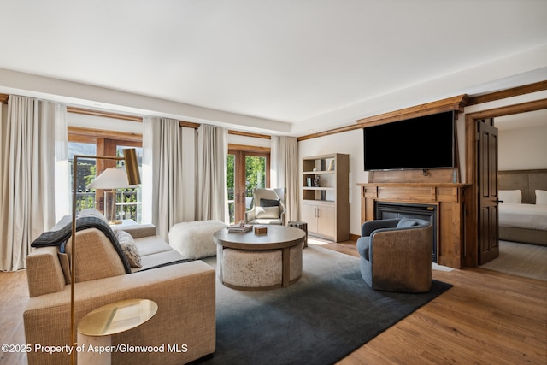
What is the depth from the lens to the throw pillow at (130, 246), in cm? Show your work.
Edges: (120, 229), (139, 267)
True size across the line of sight: about 35.8 cm
Size in pixels = sqrt((139 - 120)^2 + (267 - 229)^2) = 42 px
Focal length: about 250 px
Depth = focal length * true size / size in pixels = 250 * 35.8 / 42 = 213.1 cm
